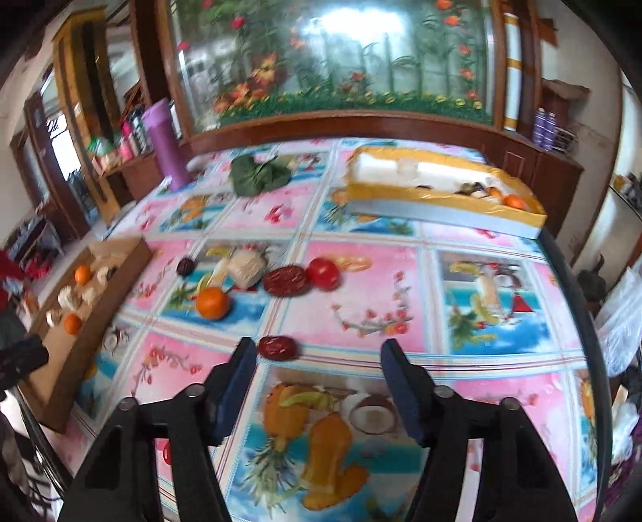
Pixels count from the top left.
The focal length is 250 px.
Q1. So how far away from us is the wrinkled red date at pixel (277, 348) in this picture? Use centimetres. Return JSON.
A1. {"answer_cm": 17.8}

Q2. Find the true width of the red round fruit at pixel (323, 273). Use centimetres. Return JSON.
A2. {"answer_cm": 3.3}

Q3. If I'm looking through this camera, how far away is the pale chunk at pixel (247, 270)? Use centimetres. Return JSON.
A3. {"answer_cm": 22.8}

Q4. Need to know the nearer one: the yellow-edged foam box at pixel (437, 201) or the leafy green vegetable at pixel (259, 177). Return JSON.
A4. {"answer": "yellow-edged foam box"}

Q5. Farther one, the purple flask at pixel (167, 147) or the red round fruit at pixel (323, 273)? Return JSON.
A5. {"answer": "purple flask"}

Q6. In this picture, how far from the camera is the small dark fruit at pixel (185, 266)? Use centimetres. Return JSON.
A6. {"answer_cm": 26.5}

